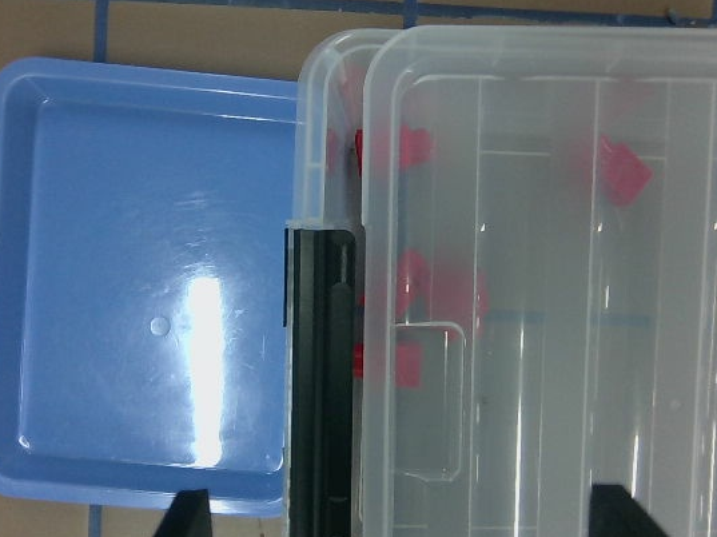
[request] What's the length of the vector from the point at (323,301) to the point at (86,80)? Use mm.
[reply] 279 mm
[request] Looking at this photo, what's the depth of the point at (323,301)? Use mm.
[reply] 316 mm
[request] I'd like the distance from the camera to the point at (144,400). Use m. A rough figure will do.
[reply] 0.49 m
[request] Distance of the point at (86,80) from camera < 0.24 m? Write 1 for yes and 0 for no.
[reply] 0
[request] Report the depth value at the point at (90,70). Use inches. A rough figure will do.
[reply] 18 in
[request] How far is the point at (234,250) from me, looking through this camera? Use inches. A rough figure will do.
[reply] 19 in
